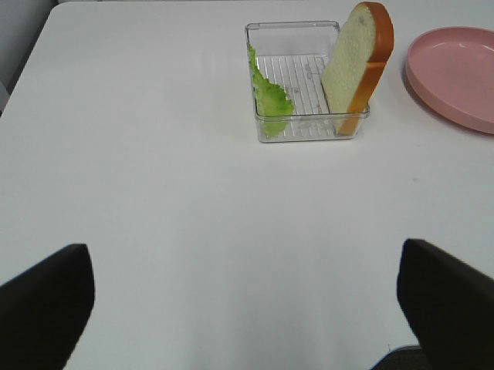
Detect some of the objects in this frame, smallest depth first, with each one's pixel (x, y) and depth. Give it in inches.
1. bread slice: [363, 46]; 16.0 in
2. green lettuce leaf: [271, 99]; 18.9 in
3. pink plate: [451, 69]; 21.5 in
4. clear plastic basket: [293, 56]; 22.7 in

